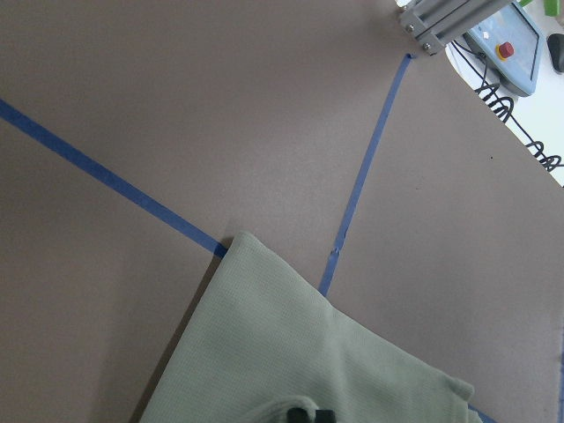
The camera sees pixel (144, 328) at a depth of 27.3 cm.
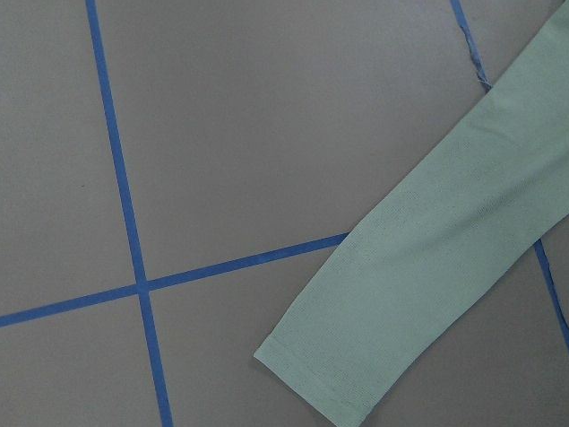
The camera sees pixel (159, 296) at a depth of 40.7 cm.
